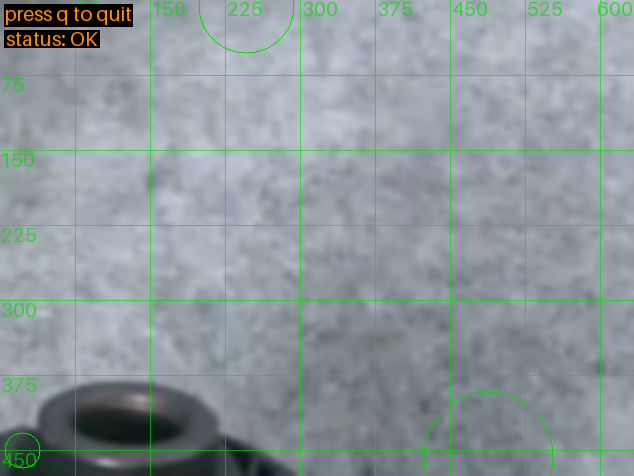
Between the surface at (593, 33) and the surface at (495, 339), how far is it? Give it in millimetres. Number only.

89

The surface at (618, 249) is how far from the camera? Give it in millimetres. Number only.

267

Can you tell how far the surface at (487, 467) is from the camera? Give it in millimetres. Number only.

241

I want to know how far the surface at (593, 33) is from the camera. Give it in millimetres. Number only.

292

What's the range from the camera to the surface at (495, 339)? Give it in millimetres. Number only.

254

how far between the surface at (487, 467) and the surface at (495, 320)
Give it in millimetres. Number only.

34

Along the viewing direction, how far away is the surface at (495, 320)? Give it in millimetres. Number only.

256

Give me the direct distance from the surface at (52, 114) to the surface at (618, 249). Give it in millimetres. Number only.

137

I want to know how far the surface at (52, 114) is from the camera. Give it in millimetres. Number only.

264

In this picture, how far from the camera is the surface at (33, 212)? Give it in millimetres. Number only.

253

